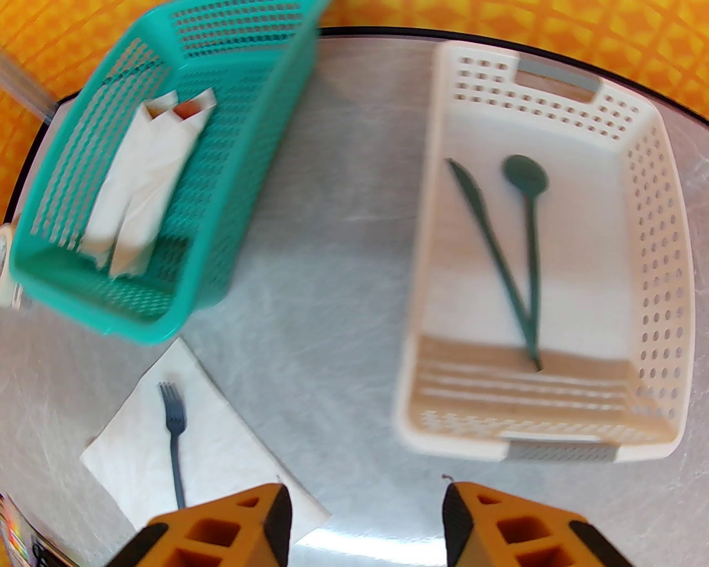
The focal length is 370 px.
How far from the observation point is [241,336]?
0.29 metres

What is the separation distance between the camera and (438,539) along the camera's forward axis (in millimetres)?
251

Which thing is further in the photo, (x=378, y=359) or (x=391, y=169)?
(x=391, y=169)

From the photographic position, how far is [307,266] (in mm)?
297

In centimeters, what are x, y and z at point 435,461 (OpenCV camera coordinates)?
(5.7, 11.9, 26.3)

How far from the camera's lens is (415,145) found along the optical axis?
305mm

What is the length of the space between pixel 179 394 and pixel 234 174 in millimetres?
197

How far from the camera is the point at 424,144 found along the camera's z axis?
305 millimetres

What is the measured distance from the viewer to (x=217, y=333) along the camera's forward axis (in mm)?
297

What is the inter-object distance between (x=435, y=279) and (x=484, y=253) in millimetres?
46

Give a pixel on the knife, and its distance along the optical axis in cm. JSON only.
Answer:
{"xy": [493, 246], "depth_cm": 28.1}

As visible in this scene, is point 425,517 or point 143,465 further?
point 143,465

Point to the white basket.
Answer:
(678,249)

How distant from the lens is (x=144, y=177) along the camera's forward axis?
0.31 metres

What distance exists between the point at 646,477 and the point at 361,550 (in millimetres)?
271

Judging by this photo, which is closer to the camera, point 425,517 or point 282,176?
point 425,517

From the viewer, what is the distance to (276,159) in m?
0.32

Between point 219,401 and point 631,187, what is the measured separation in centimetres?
42.1

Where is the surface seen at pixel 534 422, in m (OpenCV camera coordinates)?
(0.127, 0.086, 0.240)
